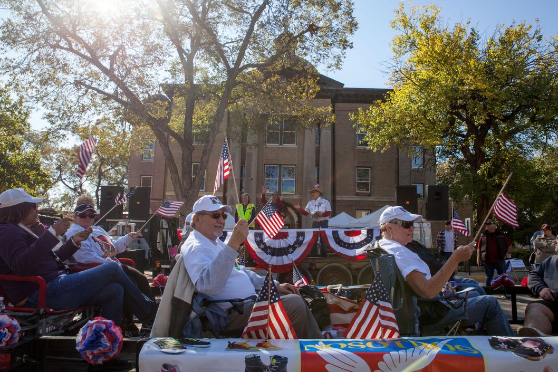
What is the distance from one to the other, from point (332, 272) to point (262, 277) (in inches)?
292

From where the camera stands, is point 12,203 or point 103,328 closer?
point 103,328

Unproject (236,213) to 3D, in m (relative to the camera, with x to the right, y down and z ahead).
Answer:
(-1.60, 1.02, 16.67)

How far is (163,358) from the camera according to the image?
2691mm

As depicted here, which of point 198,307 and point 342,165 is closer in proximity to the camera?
point 198,307

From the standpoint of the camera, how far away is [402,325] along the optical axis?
11.9ft

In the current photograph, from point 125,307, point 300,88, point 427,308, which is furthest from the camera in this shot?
point 300,88

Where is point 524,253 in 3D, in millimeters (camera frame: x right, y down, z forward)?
(13727, 3772, 25147)

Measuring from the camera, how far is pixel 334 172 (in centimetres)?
3333

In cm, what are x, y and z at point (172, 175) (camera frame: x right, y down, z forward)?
(-414, -39, 1732)

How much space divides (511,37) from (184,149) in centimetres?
1772

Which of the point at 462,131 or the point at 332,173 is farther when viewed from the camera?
the point at 332,173

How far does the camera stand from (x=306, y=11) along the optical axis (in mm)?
18179

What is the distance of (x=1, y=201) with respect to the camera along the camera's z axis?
163 inches

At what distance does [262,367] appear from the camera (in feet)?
8.73

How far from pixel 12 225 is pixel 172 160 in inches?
535

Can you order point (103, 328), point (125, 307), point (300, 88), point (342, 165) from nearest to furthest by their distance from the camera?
1. point (103, 328)
2. point (125, 307)
3. point (300, 88)
4. point (342, 165)

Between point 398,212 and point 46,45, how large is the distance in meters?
15.6

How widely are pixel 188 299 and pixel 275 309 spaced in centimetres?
64

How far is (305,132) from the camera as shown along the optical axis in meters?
32.2

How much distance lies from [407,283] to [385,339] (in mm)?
830

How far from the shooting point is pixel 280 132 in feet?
109

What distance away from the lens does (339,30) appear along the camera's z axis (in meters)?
18.4
